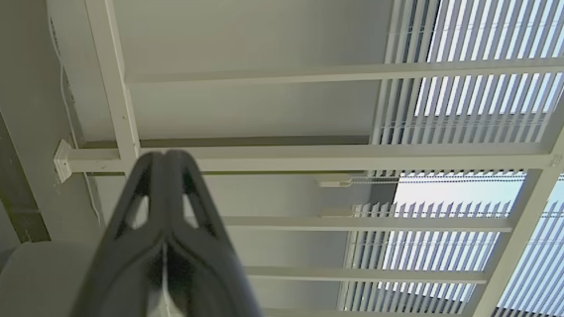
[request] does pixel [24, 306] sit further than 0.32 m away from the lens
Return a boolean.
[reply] true
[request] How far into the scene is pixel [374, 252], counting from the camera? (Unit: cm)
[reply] 133 cm
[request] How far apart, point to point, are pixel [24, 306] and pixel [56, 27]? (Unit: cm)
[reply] 65 cm
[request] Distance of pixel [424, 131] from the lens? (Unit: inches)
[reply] 45 in
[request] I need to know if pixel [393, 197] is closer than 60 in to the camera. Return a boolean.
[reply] true
